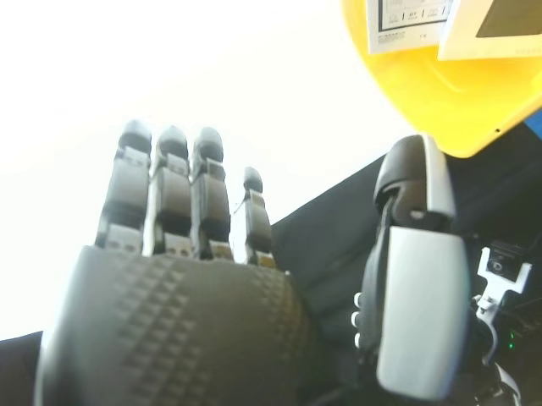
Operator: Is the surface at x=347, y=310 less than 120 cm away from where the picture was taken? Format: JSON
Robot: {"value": true}
